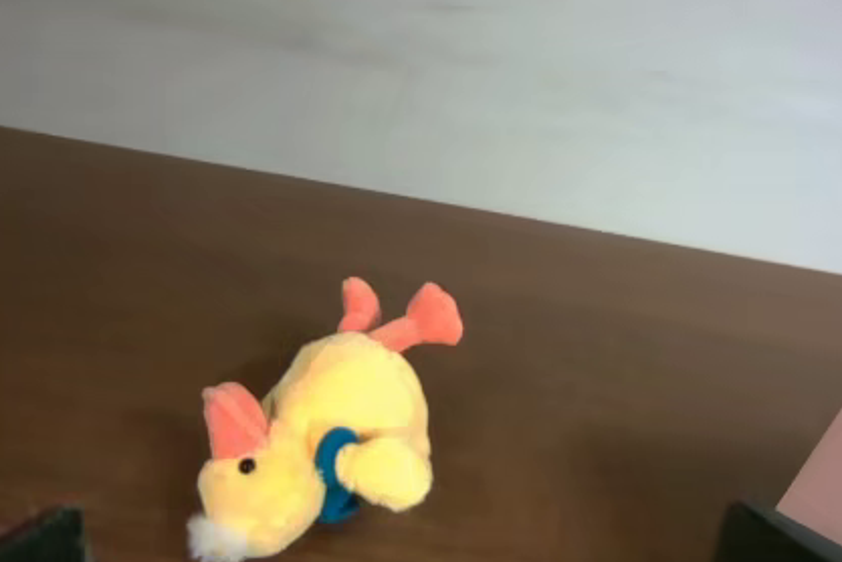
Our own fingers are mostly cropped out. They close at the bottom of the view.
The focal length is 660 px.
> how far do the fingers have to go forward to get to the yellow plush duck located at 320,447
about 0.145 m
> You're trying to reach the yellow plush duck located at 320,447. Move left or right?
left
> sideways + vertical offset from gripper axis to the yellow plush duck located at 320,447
left by 0.037 m / down by 0.098 m
